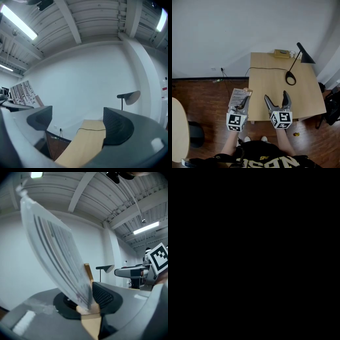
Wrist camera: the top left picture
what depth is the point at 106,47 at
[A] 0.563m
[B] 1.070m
[B] 1.070m
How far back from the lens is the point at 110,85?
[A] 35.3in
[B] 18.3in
[A] 35.3in
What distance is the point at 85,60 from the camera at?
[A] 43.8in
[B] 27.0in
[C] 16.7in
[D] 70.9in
[A] 43.8in
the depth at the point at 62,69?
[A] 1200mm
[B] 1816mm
[A] 1200mm
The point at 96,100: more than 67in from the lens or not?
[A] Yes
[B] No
[B] No
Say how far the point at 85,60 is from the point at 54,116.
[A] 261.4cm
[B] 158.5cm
[B] 158.5cm
